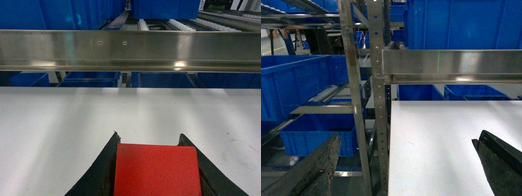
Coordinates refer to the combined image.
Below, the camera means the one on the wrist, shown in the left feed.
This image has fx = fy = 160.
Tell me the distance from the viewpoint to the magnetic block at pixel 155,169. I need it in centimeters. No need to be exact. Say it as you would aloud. seven centimetres
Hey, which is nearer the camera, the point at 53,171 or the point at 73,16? the point at 53,171
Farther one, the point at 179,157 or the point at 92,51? the point at 92,51
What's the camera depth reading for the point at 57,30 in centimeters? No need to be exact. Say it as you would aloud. thirty-six centimetres
